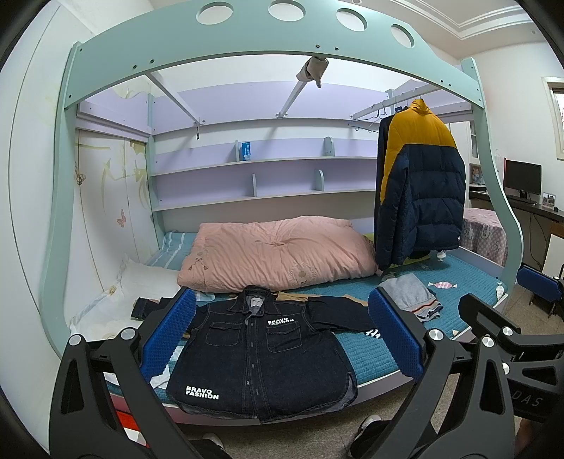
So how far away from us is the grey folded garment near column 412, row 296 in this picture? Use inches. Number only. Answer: 29.0
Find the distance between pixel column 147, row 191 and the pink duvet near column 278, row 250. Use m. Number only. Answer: 0.998
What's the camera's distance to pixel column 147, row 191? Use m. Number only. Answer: 1.249
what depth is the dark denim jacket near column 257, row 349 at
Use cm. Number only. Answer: 60.8
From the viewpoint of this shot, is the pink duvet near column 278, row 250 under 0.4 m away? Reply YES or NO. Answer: NO
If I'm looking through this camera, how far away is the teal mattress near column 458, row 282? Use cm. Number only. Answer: 79.2
